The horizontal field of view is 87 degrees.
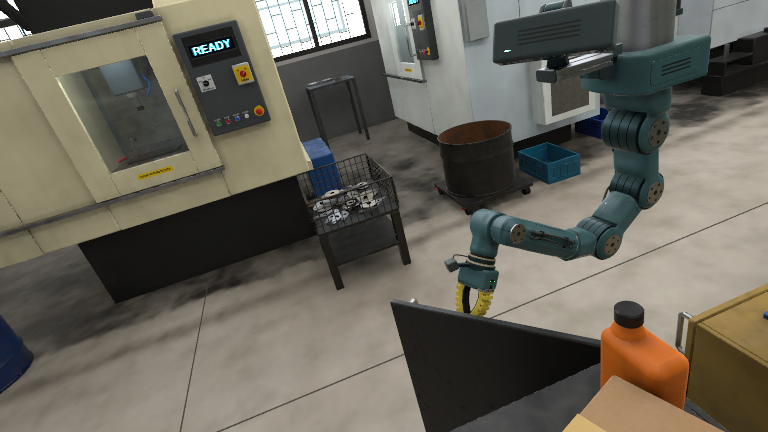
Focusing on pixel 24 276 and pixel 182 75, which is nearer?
pixel 182 75

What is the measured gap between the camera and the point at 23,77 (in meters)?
2.27

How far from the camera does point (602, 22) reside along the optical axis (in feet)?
2.32

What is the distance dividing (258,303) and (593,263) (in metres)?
1.99

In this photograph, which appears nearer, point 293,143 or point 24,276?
point 293,143

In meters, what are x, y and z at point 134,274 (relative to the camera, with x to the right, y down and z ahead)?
(-1.817, 0.426, 2.970)

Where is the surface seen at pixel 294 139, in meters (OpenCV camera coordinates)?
(-0.626, -0.535, 2.854)

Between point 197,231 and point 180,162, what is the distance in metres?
0.57

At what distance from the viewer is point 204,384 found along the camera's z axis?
2.04m

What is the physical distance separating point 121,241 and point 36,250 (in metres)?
0.47

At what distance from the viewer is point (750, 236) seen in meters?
2.10

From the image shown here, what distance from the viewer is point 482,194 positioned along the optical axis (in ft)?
9.75

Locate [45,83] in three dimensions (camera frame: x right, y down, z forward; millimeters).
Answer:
(-1916, -750, 2309)

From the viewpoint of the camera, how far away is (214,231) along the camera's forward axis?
3026 millimetres

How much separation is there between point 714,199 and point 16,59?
409.0 centimetres

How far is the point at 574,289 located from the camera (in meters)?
2.05

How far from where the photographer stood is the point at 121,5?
2.91m

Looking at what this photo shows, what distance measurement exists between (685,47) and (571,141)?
10.698ft

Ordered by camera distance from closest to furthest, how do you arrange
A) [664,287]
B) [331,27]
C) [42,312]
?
[664,287], [42,312], [331,27]

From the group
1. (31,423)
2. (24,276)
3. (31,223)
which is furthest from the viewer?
(24,276)

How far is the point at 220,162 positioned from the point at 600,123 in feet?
10.50

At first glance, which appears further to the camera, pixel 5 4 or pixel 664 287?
pixel 5 4

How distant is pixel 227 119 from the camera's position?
8.582ft
